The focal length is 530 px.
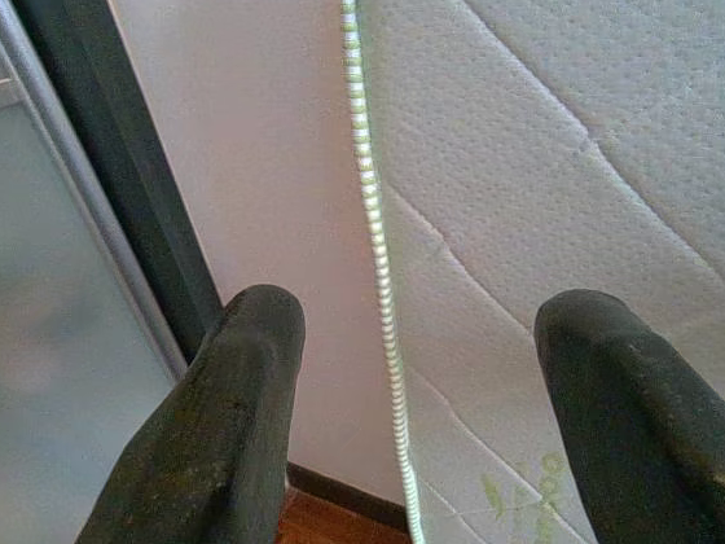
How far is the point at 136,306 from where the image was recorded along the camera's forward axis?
718 millimetres

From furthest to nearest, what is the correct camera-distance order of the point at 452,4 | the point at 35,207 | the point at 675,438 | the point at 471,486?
the point at 35,207, the point at 471,486, the point at 452,4, the point at 675,438

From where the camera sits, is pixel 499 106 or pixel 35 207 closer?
pixel 499 106

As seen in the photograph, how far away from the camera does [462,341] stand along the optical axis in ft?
1.087

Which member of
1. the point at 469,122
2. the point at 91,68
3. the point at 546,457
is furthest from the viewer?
the point at 91,68

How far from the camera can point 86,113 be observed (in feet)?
1.812

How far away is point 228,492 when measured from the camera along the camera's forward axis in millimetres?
57

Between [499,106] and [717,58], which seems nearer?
[717,58]

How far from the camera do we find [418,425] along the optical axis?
41.5 cm

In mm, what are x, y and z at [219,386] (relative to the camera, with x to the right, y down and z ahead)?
(-18, 15, 68)

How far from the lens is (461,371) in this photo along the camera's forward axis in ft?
1.146

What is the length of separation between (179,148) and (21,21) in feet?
0.561

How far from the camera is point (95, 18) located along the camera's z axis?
1.618 ft

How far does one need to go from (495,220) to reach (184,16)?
34.5cm

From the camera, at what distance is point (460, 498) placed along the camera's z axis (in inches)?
17.64

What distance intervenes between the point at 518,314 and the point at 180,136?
0.414m

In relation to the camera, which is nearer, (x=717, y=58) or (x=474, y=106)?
(x=717, y=58)

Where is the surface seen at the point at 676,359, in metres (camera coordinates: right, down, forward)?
(0.044, 0.012, 0.070)

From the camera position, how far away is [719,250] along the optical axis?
0.715 ft

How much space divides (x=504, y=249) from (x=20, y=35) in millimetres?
505

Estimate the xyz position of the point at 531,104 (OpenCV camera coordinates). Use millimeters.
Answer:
(72, -71, 222)

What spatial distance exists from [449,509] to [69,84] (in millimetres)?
551

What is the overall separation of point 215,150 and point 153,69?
0.304 feet
